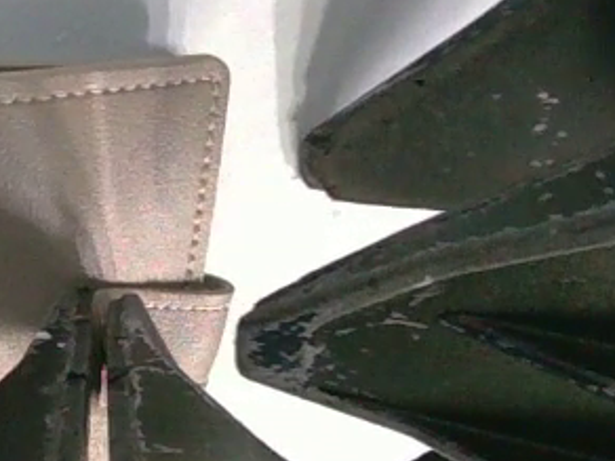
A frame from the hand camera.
**Question:** Is the surface at (142, 49) nearer to the camera than the surface at (32, 114), or the other way round?
**Answer:** The surface at (32, 114) is closest.

**Question:** what depth is the surface at (561, 251) at
No need to be exact.
**Answer:** That's 115 millimeters.

**Question:** Give the depth of the surface at (121, 394) relative to the camera. No need to be exact.
**Answer:** Around 100 millimeters.

**Question:** Between the surface at (142, 49) and the surface at (32, 114), what's the distance? No need to be exact.
**Answer:** That's roughly 29 millimeters.

**Question:** Depth to the surface at (161, 396), please. No need to be exact.
**Answer:** Looks like 99 millimeters.

**Question:** Between the surface at (38, 158) and the surface at (300, 441), which is nearer the lens?
**Answer:** The surface at (38, 158), by the look of it.

